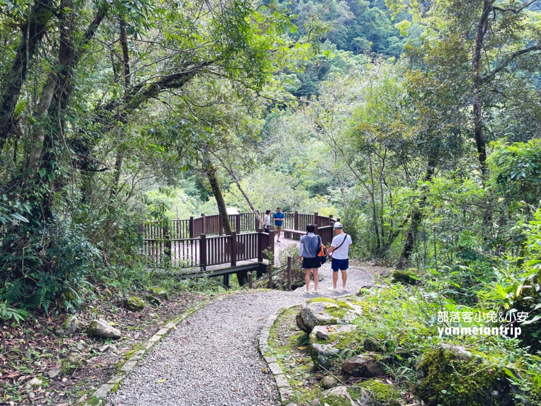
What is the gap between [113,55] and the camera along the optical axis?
6.42 meters

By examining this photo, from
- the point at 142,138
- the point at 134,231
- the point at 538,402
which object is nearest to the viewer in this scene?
the point at 538,402

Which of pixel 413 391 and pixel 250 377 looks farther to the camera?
pixel 250 377

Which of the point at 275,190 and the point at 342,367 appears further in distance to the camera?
the point at 275,190

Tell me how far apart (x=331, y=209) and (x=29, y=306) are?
17.1 metres

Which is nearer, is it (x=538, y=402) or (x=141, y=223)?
(x=538, y=402)

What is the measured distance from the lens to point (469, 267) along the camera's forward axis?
462 cm

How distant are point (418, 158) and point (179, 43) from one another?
336 inches

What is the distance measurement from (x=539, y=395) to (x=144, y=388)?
3.52 meters

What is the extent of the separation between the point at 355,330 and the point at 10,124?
5.16 meters

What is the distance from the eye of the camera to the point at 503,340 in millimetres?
2541

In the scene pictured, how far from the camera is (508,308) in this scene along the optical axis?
277cm

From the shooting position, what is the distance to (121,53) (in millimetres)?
7336

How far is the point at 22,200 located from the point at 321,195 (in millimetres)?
21892

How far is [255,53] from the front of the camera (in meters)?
5.90

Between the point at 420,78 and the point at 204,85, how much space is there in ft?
19.3

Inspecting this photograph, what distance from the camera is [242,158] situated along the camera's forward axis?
10.9 metres

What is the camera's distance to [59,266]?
15.4 feet

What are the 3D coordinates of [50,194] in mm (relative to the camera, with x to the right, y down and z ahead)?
(-3131, -119, 4734)

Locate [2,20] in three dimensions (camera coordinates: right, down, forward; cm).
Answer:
(-354, -241, 439)

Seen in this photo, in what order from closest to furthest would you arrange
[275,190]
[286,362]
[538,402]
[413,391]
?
[538,402]
[413,391]
[286,362]
[275,190]

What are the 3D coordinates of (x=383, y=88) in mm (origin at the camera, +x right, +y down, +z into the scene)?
(4125, -4165, 12102)

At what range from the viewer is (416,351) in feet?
10.1
